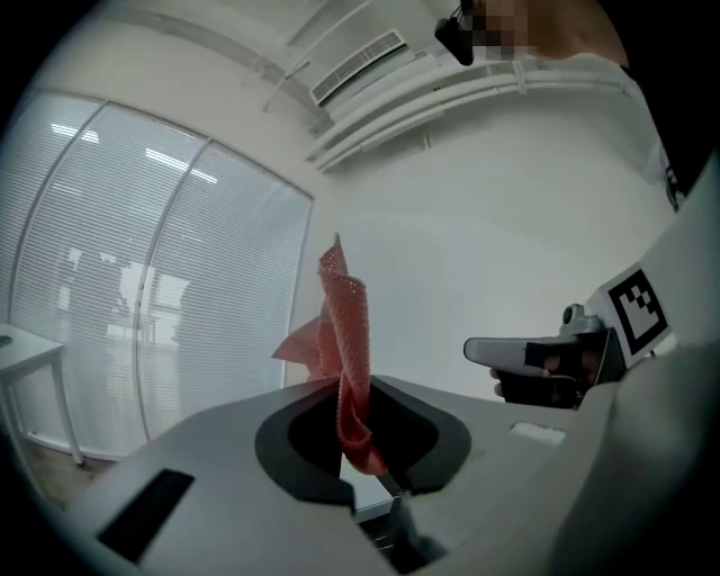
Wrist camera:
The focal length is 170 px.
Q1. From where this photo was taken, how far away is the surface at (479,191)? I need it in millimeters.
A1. 859 mm.

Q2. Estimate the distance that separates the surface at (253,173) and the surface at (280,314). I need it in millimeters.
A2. 1229 mm.

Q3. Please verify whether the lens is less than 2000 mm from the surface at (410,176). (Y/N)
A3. Y.

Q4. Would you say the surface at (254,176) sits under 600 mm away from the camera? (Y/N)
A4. N.

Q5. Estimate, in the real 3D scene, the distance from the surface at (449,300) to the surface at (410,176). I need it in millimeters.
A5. 1098 mm.

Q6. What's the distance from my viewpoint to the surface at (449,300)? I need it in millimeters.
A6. 891 mm.

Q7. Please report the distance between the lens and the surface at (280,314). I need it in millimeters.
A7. 1336 mm.

